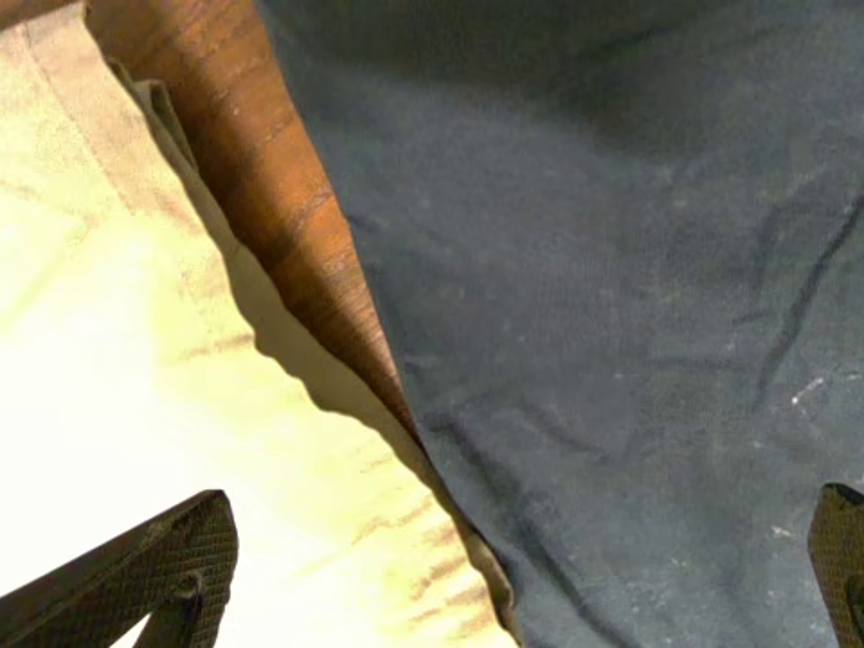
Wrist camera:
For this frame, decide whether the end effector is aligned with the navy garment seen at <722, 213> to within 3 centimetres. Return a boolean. false
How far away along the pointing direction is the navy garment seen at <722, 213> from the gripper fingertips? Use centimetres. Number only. 9.6
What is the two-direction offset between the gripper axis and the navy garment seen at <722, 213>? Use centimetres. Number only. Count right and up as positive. [5.9, 2.9]
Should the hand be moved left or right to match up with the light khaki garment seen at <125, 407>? left
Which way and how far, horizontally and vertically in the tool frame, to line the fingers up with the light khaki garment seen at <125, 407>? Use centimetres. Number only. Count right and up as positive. [-14.7, -4.7]
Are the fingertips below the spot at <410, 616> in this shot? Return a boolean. false
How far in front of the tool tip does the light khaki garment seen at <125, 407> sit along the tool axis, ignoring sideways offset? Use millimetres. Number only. 109
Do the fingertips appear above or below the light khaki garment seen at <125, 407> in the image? below
